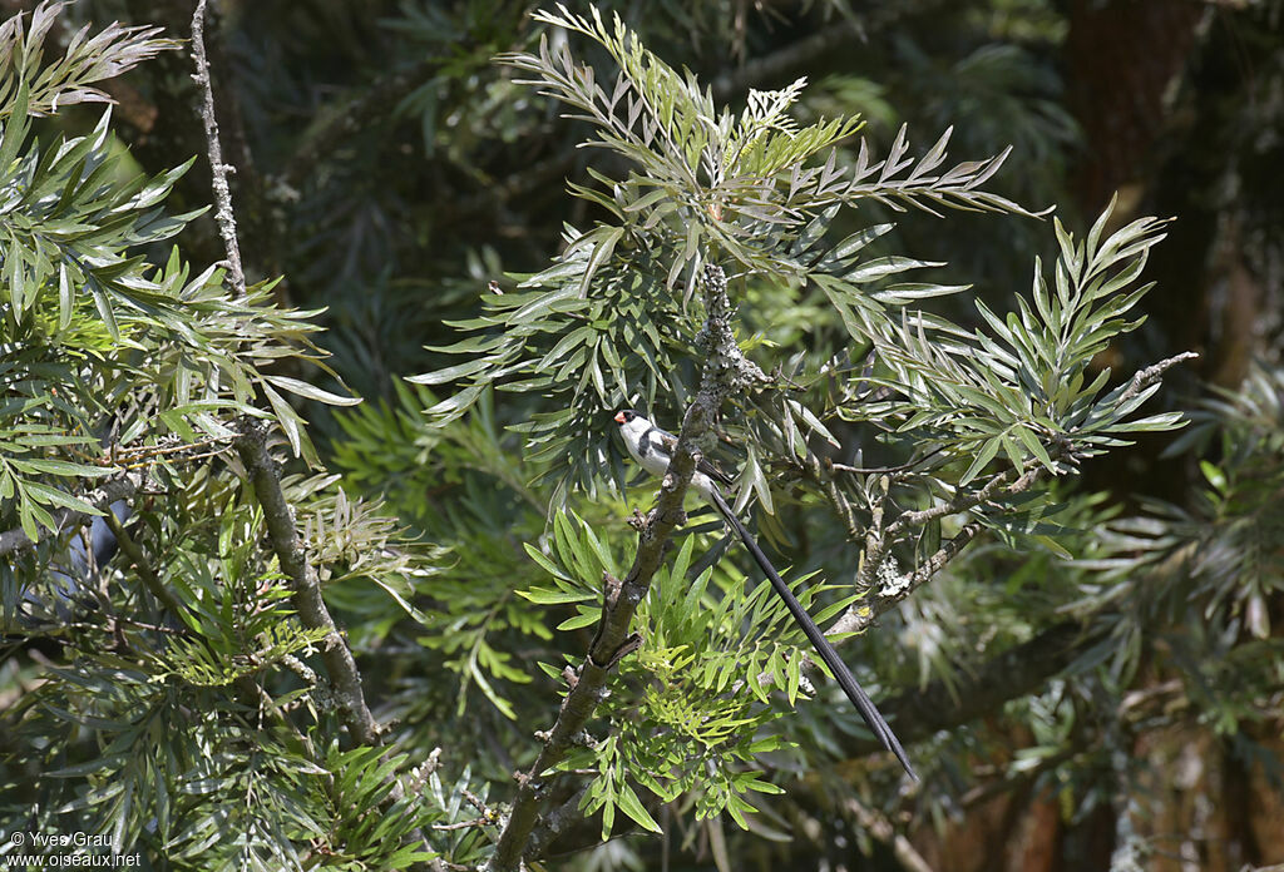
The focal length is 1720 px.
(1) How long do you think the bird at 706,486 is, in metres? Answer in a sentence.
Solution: The overall length of the bird at 706,486 works out to 0.300 m.
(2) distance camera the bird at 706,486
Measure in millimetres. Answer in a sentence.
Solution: In this image, the depth of the bird at 706,486 is roughly 1102 mm.
